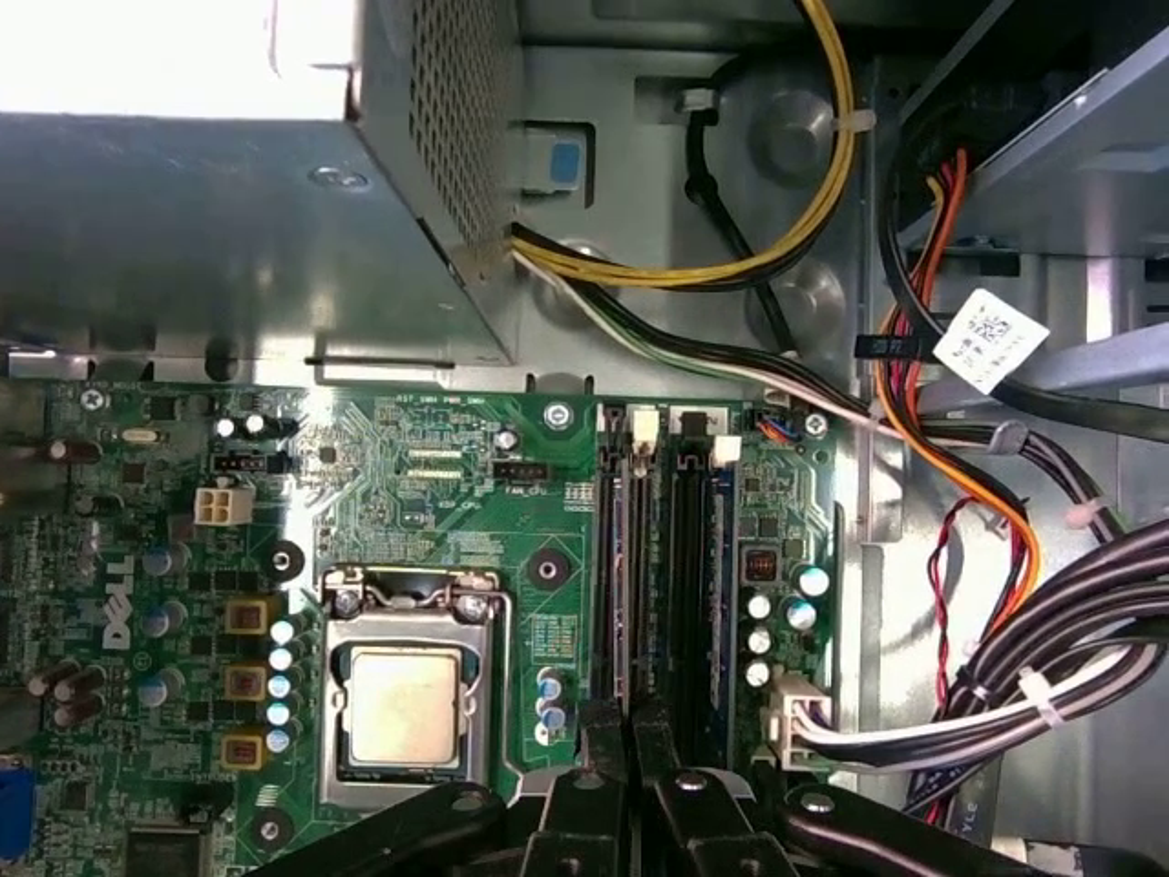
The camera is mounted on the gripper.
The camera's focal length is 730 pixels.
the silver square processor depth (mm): 195
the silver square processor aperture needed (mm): 30
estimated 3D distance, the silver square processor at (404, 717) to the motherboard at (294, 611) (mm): 42
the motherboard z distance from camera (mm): 201
